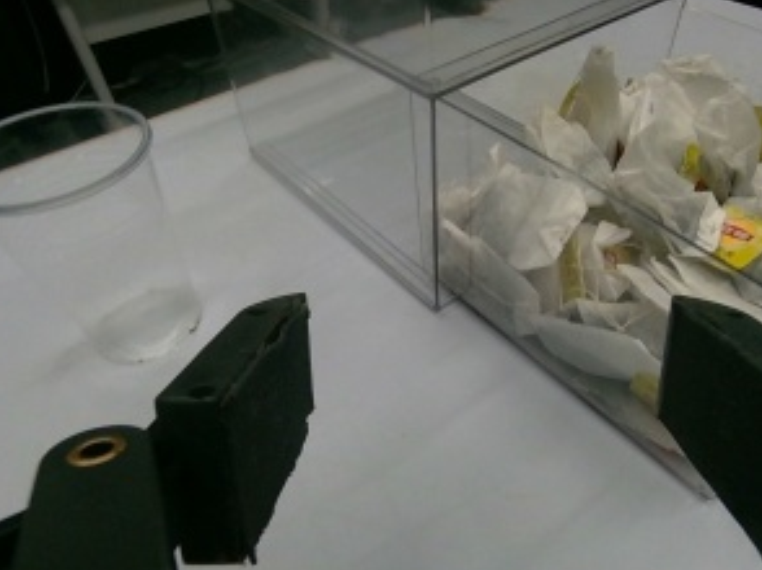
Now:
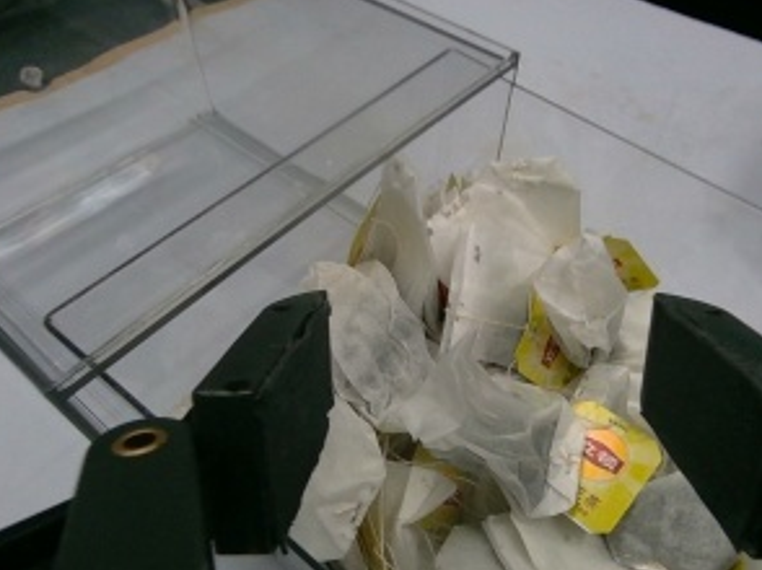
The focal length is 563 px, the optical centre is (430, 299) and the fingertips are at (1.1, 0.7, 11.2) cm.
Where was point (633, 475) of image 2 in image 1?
[761, 242]
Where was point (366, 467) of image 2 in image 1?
[574, 206]
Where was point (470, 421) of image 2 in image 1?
[645, 186]
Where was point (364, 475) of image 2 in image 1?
[572, 210]
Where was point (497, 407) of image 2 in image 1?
[665, 177]
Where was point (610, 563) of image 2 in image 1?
[740, 299]
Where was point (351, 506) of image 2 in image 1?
[561, 229]
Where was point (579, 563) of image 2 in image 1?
[718, 293]
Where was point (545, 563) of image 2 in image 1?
[694, 286]
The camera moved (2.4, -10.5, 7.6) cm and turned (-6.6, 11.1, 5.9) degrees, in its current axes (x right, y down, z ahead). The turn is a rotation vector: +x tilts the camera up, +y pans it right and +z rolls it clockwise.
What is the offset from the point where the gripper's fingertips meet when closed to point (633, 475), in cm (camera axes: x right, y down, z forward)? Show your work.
Match in image 1: (761, 242)
Lens distortion: small
With the camera's turn undone = (761, 242) rotated by (6.6, -11.1, -5.9) degrees = (623, 157)
Shift in y = 157 − 475 = -318 px
Pixels from centre = 157 − 299 = -142 px
Depth = (focal length × move down − pixels from centre × move ahead) ÷ shift = (563 × (-10.5) − (-142) × 7.6) ÷ (-318) = (-5911.5 − (-1079.2)) ÷ (-318) = -4832.3 ÷ (-318) = 15.2 cm
Right of the camera = (x − centre x) × depth ÷ focal length = (633 − 430) × 15.2 ÷ 563 = 5.5 cm
Down from the camera = (y − centre y) × depth ÷ focal length = (475 − 299) × 15.2 ÷ 563 = 4.8 cm
Offset = (right, down, depth) − fingertips = (5.5, 4.8, 15.2) − (1.1, 0.7, 11.2) = (4.4, 4.1, 4.0) cm
Would closing now pinch that exact spot? no
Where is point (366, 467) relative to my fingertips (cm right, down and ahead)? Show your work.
Match in image 1: (574, 206)
Lens distortion: small
With the camera's turn undone = (574, 206) rotated by (6.6, -11.1, -5.9) degrees = (451, 133)
Shift in y = 133 − 467 = -334 px
Pixels from centre = 133 − 299 = -166 px
Depth = (focal length × move down − pixels from centre × move ahead) ÷ shift = (563 × (-10.5) − (-166) × 7.6) ÷ (-334) = (-5911.5 − (-1261.6)) ÷ (-334) = -4649.9 ÷ (-334) = 13.9 cm
Right of the camera = (x − centre x) × depth ÷ focal length = (366 − 430) × 13.9 ÷ 563 = -1.6 cm
Down from the camera = (y − centre y) × depth ÷ focal length = (467 − 299) × 13.9 ÷ 563 = 4.1 cm
Offset = (right, down, depth) − fingertips = (-1.6, 4.1, 13.9) − (1.1, 0.7, 11.2) = (-2.7, 3.4, 2.7) cm
Would closing now pinch that exact spot? no
